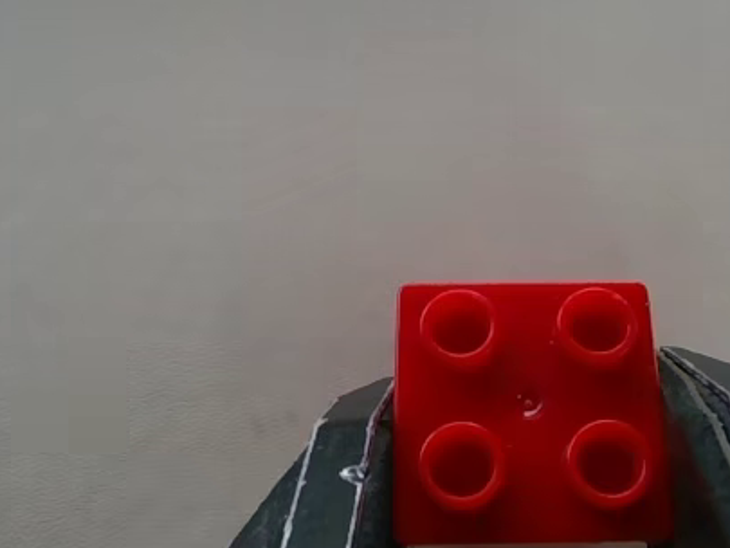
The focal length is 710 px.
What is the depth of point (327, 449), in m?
0.074
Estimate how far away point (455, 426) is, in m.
0.077
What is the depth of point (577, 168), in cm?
13.4
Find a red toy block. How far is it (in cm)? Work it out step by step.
Location: (527, 397)
Edges: (394, 416), (662, 411)
Size in pixels = sqrt((662 - 394)^2 + (416 - 411)^2) = 268 px
Actual size: about 3.1 cm
Depth = focal length * actual size / size in pixels = 710 * 3.1 / 268 = 8.2 cm
